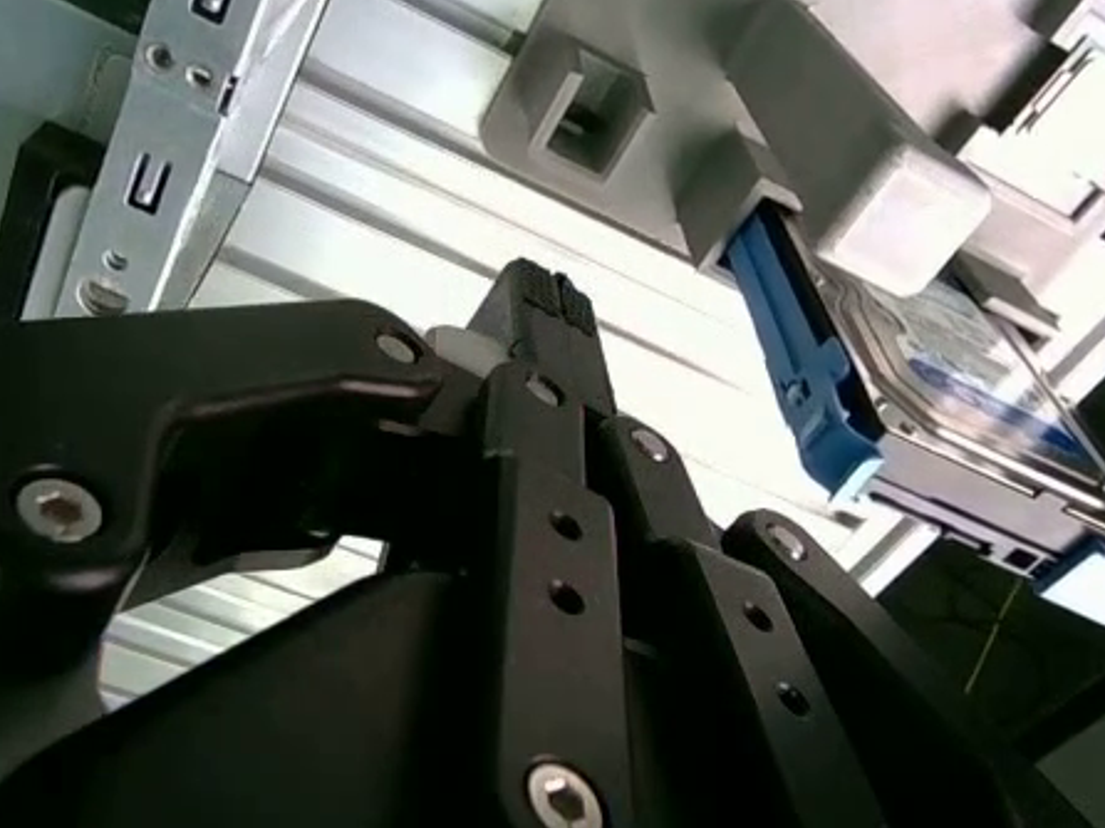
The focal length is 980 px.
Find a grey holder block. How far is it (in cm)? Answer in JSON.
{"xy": [801, 3], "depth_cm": 31.0}
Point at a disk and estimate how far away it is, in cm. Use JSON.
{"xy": [974, 420], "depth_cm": 24.7}
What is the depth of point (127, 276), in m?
0.184
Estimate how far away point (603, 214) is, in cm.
36.2
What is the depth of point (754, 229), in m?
0.309
